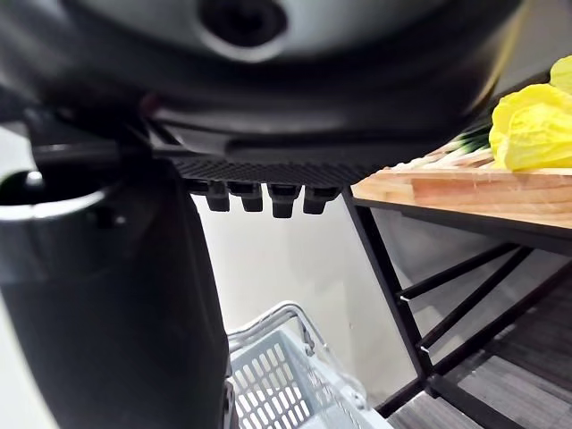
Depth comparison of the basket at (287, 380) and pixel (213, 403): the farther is the basket at (287, 380).
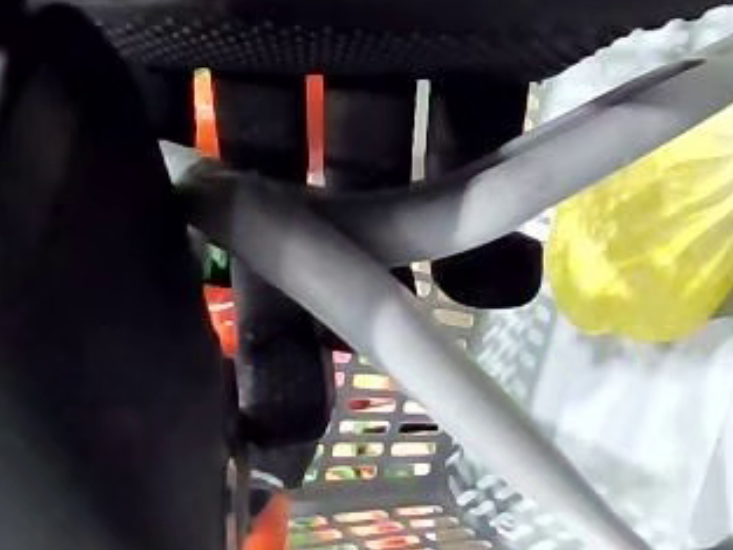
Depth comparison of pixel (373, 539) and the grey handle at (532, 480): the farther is pixel (373, 539).
